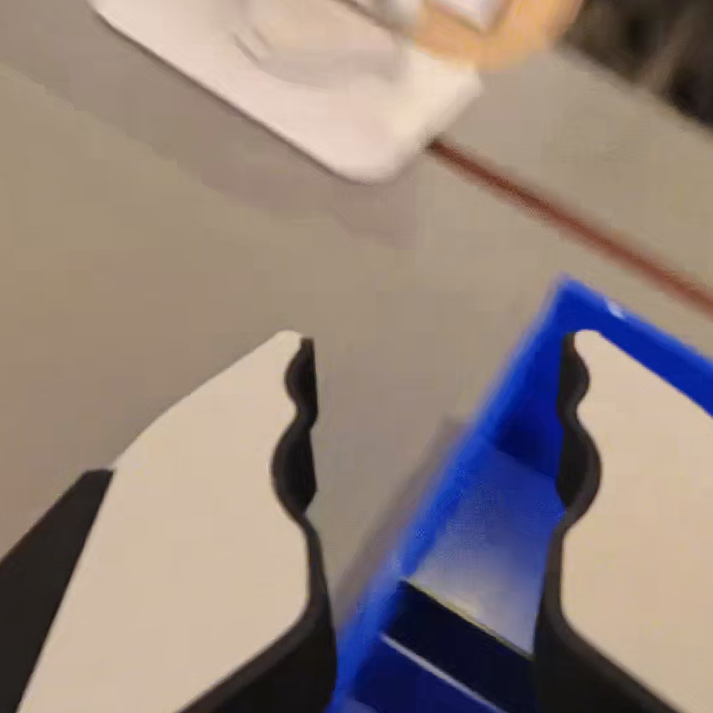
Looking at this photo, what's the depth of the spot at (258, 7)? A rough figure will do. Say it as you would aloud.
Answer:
fifty centimetres
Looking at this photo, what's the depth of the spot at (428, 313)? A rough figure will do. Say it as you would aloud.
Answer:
forty centimetres
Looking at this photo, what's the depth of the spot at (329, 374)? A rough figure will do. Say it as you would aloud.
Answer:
thirty-seven centimetres
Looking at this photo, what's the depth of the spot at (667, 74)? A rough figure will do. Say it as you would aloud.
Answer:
one hundred eighty-four centimetres
